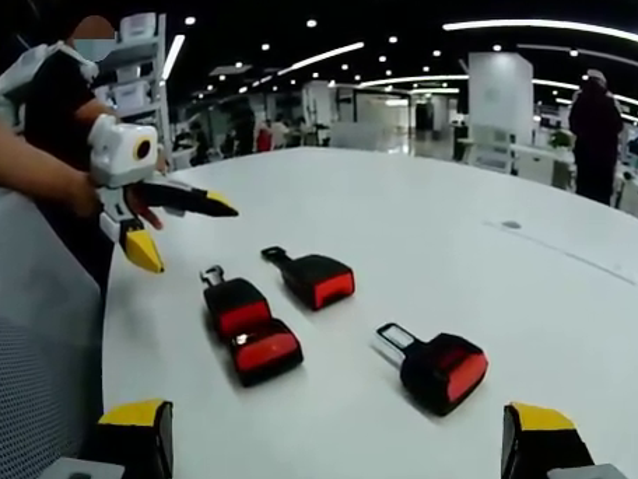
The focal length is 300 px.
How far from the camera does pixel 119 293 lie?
321 mm

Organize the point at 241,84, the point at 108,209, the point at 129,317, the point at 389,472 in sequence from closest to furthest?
the point at 389,472
the point at 108,209
the point at 129,317
the point at 241,84

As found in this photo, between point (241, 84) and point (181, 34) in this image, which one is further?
point (241, 84)

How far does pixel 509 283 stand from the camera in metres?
0.289

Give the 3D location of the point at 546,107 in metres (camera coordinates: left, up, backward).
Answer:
(-4.224, 2.621, -3.962)

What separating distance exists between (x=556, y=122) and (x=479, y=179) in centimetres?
527.0

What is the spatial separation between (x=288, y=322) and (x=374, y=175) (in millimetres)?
681

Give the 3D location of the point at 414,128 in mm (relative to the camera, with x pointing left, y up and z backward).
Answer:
(-1979, 2362, -5696)

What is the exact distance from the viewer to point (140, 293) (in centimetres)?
31.9

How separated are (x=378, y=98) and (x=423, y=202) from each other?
608.8cm

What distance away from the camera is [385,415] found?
0.164m

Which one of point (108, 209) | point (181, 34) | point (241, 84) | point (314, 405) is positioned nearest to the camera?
point (314, 405)

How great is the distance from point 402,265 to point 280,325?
0.187m

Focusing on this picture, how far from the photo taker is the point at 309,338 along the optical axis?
24.0cm

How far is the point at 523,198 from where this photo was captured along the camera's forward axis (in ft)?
2.088

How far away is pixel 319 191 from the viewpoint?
706 millimetres

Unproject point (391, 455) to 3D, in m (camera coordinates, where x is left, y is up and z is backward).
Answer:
(-0.042, -0.125, -0.135)

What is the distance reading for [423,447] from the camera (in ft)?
0.450

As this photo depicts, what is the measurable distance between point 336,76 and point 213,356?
691.6 centimetres

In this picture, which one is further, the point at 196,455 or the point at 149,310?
the point at 149,310

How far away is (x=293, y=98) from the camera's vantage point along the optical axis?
616.0 cm

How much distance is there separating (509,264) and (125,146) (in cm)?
46.6
